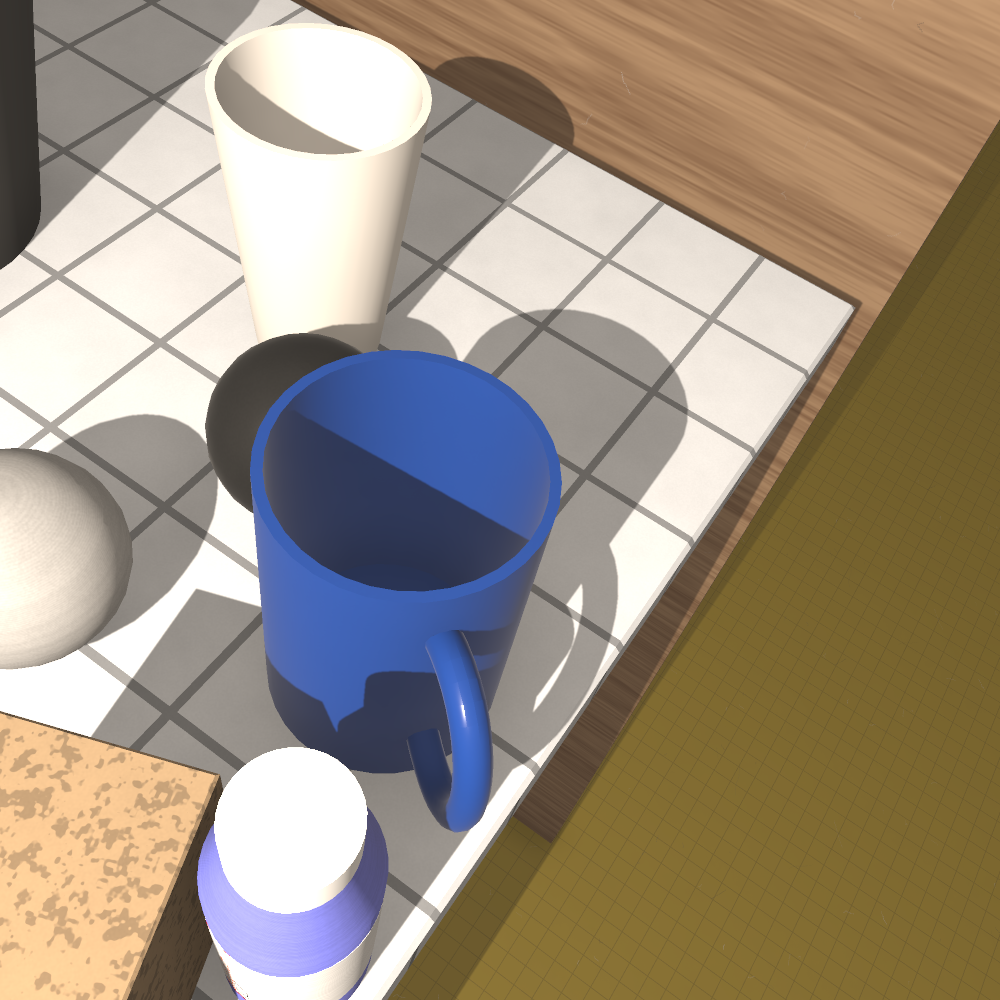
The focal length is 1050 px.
### what is distance between the mug at pixel x=399, y=517 and the bottle at pixel x=293, y=878
Use mm.
158

### Where along the depth axis is the mug at pixel x=399, y=517, counting from the camera? Use mm.
347

### Given 100 millimeters, is the point at x=380, y=155 nearer the camera than that? (yes/no)
No

### Estimate how far from the lens the bottle at pixel x=293, y=878 is. Use mm.
204

### From this vantage point, how far off is the point at x=853, y=621? Use mm.
1505

### Please report the distance between the lens and the cup at pixel x=318, y=204. Use mm.
337

